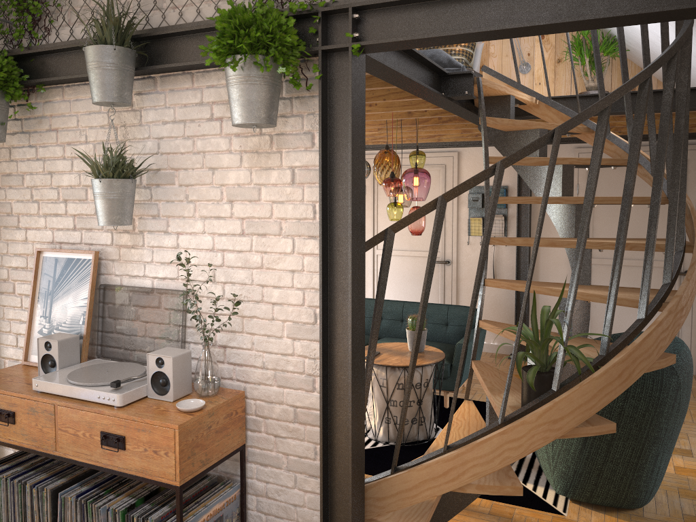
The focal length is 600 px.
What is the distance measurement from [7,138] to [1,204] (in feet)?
1.15

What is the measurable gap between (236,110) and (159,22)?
77 centimetres

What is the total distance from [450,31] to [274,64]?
25.6 inches

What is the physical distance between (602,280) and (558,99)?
281cm

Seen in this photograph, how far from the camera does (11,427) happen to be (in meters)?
2.59

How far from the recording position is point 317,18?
226cm

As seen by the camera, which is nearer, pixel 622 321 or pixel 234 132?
pixel 234 132

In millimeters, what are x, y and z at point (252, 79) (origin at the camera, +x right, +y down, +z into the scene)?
(-350, -573, 2209)

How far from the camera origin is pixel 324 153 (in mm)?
2317

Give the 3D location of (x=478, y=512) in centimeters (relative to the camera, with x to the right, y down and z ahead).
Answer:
(74, 158, 343)

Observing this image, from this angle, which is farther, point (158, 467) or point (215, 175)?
point (215, 175)

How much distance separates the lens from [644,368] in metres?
2.44

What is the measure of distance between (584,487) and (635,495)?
26 cm

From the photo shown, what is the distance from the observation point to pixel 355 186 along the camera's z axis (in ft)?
7.48

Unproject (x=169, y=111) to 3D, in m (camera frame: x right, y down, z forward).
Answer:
(-0.80, -0.56, 2.71)

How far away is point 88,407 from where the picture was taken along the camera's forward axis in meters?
2.39

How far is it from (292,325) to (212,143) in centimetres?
86

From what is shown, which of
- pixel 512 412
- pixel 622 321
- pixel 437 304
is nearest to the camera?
pixel 512 412

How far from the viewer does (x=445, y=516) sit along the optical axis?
2908 millimetres

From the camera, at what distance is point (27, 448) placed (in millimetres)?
2558

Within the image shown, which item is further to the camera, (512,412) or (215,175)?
(215,175)

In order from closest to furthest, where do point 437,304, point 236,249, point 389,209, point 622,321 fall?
1. point 236,249
2. point 389,209
3. point 437,304
4. point 622,321

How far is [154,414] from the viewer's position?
2309mm
